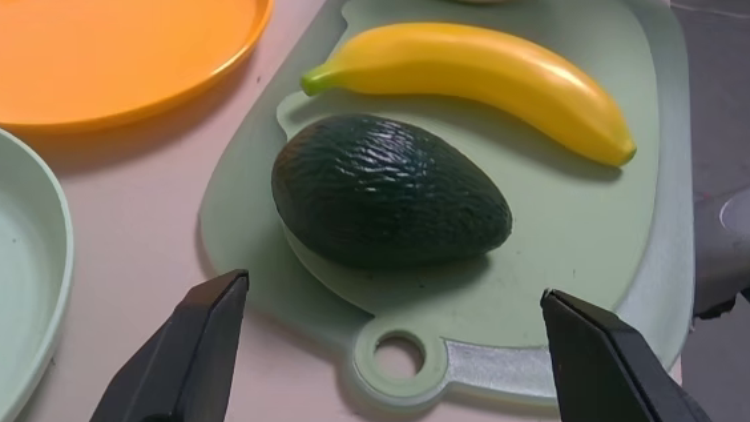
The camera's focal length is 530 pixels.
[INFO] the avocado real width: 2.1 in.
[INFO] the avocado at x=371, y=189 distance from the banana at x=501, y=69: 5.0 in.
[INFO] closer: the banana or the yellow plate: The banana.
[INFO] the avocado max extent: 3.3 in.
